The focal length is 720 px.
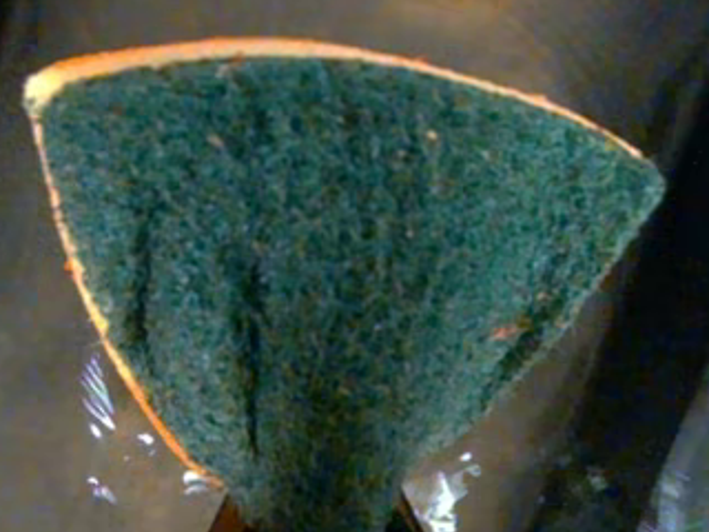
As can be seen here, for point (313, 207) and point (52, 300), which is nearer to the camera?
point (313, 207)

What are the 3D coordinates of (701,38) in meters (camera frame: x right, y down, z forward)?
(0.090, -0.059, 0.188)

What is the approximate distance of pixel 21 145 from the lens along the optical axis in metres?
0.177

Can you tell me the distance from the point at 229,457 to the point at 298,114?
33 mm

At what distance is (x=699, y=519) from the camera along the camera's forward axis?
209 mm

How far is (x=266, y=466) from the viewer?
0.069m

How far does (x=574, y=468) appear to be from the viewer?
0.661 feet

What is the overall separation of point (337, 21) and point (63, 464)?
138mm

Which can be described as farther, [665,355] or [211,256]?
[665,355]

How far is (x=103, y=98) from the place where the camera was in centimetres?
6.7

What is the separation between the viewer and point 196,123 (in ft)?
0.219

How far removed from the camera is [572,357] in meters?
0.199

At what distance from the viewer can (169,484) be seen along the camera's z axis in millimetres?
196

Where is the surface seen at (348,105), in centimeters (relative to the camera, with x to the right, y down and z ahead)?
(-0.1, -1.5, 6.8)

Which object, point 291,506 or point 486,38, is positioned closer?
point 291,506

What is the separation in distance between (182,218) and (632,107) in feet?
0.511

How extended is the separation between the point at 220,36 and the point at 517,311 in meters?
0.131

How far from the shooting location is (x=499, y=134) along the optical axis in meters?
0.072

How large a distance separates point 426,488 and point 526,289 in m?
0.140

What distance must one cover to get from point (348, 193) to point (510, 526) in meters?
0.164

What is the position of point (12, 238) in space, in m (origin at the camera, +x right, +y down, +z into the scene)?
(-0.088, -0.007, 0.181)
